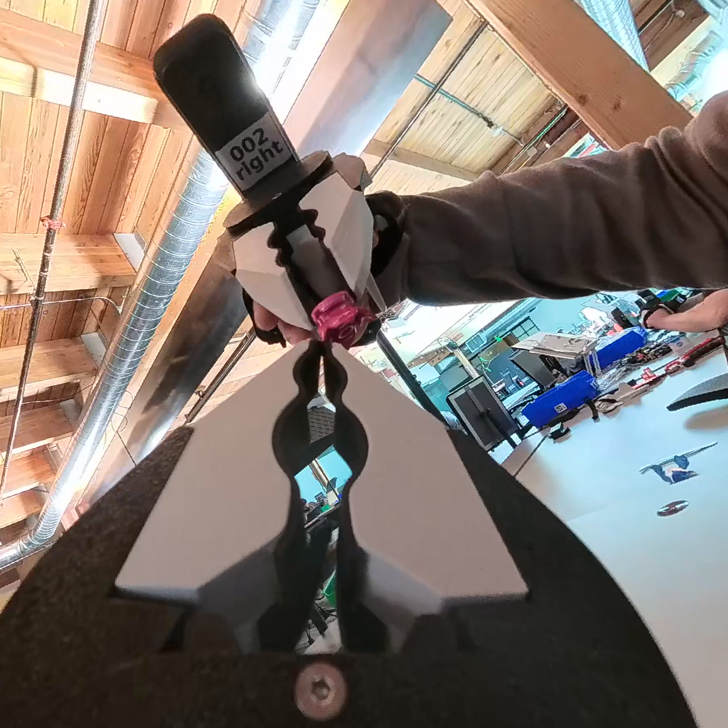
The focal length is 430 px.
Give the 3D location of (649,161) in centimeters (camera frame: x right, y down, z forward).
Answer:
(16.9, -12.1, 29.5)

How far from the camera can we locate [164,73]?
21.4 centimetres

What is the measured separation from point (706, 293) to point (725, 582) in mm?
1745

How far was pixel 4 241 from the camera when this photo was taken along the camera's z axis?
2489 millimetres

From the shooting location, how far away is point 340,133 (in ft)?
7.654

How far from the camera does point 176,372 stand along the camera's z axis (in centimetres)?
368.6

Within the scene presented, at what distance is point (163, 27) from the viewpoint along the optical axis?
2259mm

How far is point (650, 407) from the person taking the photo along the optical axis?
1279mm

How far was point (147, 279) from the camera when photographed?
2.599 m

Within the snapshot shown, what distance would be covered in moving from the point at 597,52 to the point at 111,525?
6.405 ft

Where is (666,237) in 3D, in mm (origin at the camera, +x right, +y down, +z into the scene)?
(182, -75, 297)

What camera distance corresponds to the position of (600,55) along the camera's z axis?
61.04 inches

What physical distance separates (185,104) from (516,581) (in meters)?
0.261

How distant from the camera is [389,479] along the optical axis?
8.3 cm

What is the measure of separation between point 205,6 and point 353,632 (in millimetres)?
2920

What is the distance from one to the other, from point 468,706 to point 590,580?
3.1 cm

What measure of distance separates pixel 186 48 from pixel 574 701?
27.6cm

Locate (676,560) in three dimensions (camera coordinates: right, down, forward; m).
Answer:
(0.307, 0.200, 0.463)
